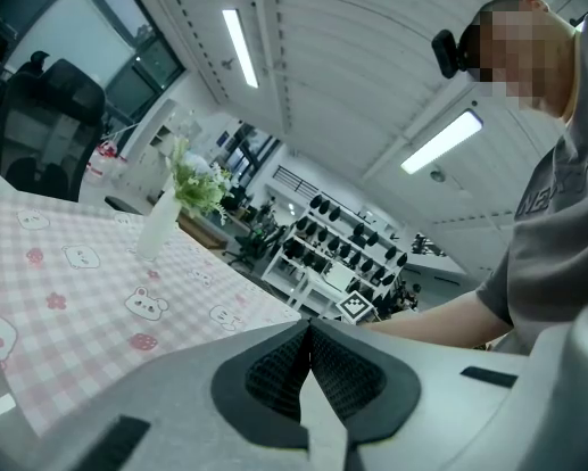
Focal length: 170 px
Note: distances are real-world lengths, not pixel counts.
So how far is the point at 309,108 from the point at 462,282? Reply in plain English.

Approximately 5.72 metres.

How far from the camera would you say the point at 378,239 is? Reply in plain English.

It's 2.68 metres away.

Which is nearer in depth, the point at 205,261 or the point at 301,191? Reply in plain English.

Going with the point at 205,261.

